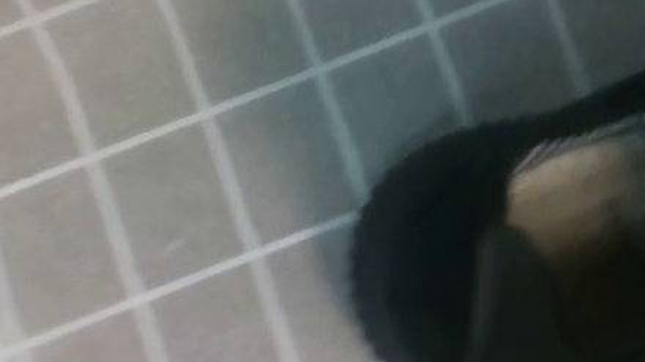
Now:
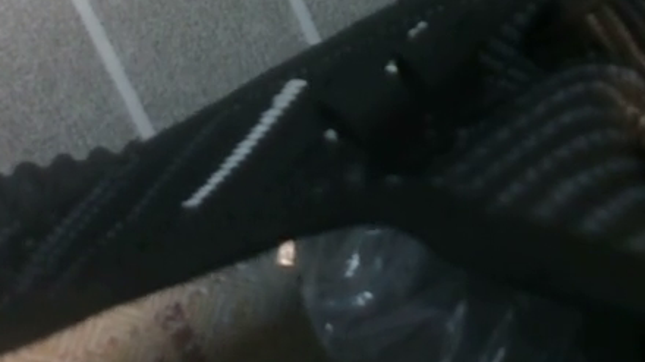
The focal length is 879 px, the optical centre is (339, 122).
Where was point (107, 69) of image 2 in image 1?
[573, 65]
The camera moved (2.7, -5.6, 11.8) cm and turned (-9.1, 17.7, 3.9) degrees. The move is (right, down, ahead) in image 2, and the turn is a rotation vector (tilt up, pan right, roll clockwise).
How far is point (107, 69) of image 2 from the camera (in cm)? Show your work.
Same point in image 1: (573, 65)
Lens distortion: small
With the camera's turn undone = (573, 65) rotated by (9.1, -17.7, -3.9) degrees = (289, -81)
Disparity in x = 289 − 107 = 182 px
Pixels from centre = 289 − 339 = -50 px
Depth = (focal length × move right − pixels from centre × move ahead) ÷ disparity = (879 × 2.7 − (-50) × 11.8) ÷ 182 = (2373.3 − (-590)) ÷ 182 = 2963.3 ÷ 182 = 16.3 cm
